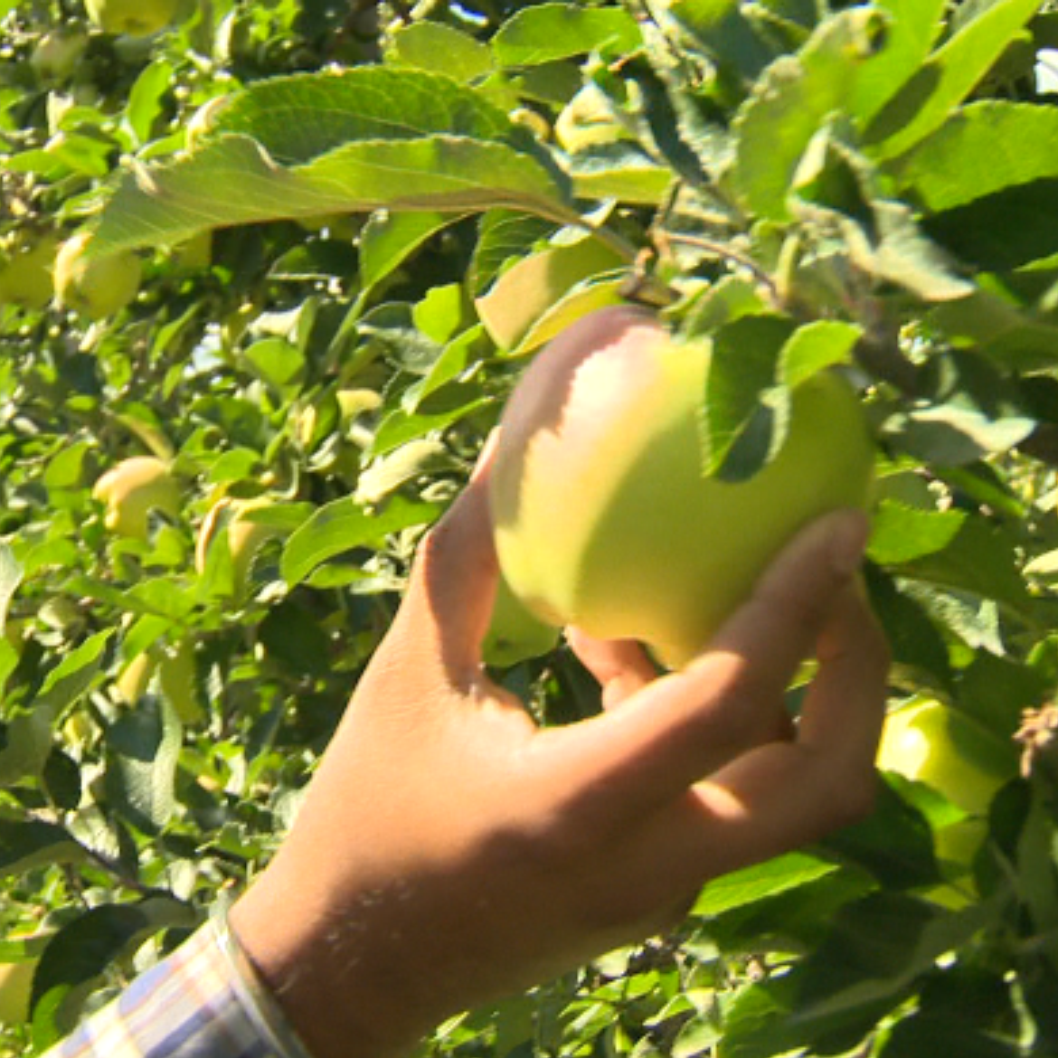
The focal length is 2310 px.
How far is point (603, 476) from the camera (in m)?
0.461
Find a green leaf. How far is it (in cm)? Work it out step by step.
Pixel: (326, 185)
Edges: (109, 202), (560, 174)
Apparent span = sqrt((560 - 109)^2 + (202 - 174)^2) = 452 px
Actual span ≈ 9.3 cm
Depth = focal length * actual span / apparent span = 2310 * 9.3 / 452 = 47.5 cm
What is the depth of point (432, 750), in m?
0.482
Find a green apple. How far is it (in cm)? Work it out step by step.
Pixel: (652, 489)
Edges: (492, 492), (872, 476)
Apparent span = sqrt((872 - 492)^2 + (492 - 476)^2) = 380 px
Actual span ≈ 7.6 cm
Depth = focal length * actual span / apparent span = 2310 * 7.6 / 380 = 46.2 cm
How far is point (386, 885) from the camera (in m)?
0.485
